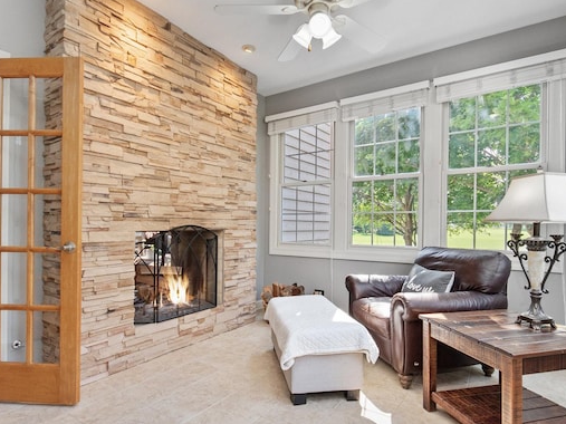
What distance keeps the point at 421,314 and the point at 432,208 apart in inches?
58.9

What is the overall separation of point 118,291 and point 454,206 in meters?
3.04

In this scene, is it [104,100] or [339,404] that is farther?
[104,100]

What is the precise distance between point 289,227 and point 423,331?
8.36ft

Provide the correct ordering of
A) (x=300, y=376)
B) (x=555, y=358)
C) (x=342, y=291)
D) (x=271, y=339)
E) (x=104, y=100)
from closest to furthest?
(x=555, y=358) < (x=300, y=376) < (x=104, y=100) < (x=271, y=339) < (x=342, y=291)

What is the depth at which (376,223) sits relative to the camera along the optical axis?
3.80 metres

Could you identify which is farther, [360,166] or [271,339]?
[360,166]

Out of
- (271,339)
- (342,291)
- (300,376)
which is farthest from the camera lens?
(342,291)

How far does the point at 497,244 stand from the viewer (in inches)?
122

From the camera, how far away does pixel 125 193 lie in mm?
2578

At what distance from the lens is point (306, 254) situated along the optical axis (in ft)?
13.8

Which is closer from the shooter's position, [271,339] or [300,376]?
[300,376]

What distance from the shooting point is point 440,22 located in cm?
296

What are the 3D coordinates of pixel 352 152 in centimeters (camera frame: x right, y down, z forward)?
(79, -68, 399)

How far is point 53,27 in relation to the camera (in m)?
2.32

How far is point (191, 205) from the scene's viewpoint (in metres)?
3.17

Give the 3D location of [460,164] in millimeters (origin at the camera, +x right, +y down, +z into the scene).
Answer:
(1691, -450, 3318)

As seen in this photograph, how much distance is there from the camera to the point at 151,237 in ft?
9.55

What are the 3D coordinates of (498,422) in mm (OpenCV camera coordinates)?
(1065, 1042, 1701)

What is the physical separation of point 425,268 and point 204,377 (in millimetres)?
2024

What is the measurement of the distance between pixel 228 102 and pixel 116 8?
1.30 meters

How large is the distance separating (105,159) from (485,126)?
3.24 meters

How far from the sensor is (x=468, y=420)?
5.69ft
